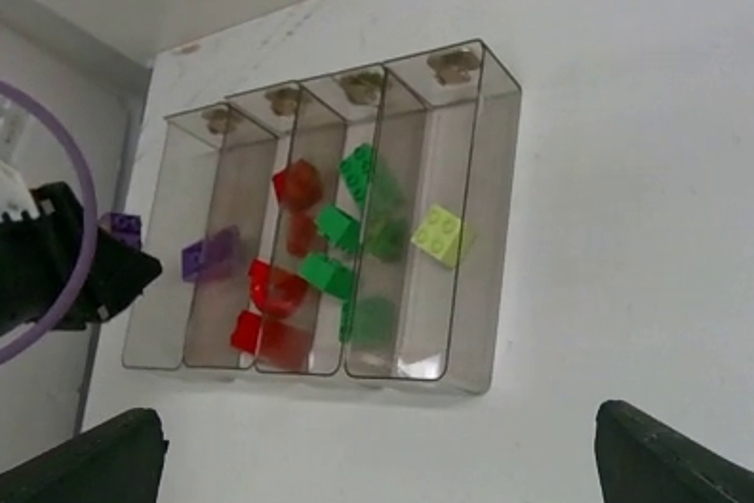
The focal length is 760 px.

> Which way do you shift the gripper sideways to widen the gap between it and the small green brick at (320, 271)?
right
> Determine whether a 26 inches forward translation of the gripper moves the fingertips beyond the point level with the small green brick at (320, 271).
Yes.
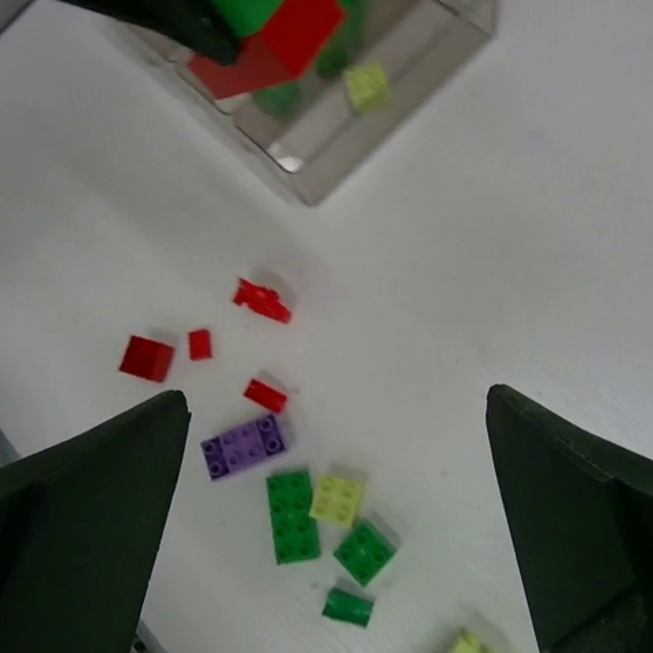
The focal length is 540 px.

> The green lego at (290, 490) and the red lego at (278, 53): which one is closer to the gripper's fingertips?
red lego
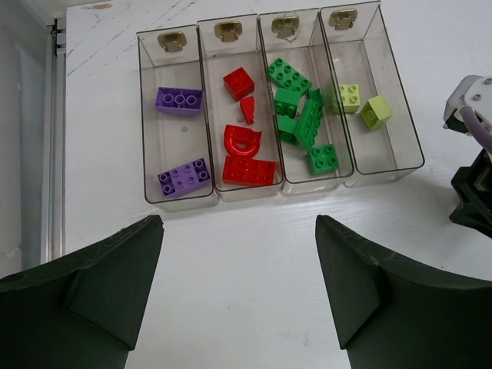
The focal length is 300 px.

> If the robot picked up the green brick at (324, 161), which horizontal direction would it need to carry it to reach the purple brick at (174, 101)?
left
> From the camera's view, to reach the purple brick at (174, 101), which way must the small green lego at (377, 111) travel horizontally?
left
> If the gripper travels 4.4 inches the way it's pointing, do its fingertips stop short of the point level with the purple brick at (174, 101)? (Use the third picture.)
Yes.
